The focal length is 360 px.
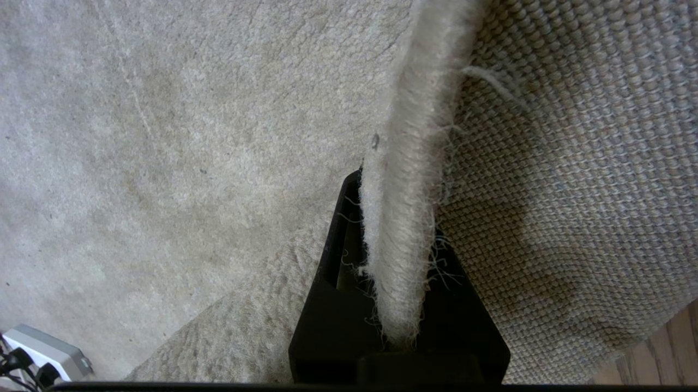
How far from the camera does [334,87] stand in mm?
198

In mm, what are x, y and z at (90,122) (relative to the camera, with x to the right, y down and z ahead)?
(-235, -71, 320)

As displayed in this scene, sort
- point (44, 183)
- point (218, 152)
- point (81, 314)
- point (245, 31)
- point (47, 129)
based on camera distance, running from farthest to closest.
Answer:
point (81, 314) > point (44, 183) > point (47, 129) > point (218, 152) > point (245, 31)

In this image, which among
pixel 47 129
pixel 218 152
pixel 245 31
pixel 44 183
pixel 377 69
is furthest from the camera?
pixel 44 183

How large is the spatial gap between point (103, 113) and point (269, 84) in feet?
0.61

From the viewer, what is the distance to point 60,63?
30.1 cm

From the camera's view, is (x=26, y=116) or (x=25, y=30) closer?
(x=25, y=30)

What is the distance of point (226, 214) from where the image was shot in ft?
0.95

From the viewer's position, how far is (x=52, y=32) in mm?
290

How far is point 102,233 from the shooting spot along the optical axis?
1.315 ft

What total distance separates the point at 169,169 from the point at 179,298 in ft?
0.54

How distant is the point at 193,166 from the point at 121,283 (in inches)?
9.99

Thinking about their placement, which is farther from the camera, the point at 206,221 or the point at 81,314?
the point at 81,314

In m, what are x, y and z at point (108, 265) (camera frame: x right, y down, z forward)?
(-0.293, 0.079, 0.428)

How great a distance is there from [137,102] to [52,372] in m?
0.65

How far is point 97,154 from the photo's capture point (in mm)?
336

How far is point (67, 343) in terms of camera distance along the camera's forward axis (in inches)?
25.48

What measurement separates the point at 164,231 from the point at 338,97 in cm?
23.9

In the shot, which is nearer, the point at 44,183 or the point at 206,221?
the point at 206,221

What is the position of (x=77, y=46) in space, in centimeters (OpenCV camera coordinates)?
(-21.8, -12.4, 28.2)

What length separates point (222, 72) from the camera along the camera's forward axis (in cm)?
23.1

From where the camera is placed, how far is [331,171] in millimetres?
226

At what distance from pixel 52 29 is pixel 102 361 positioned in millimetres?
553
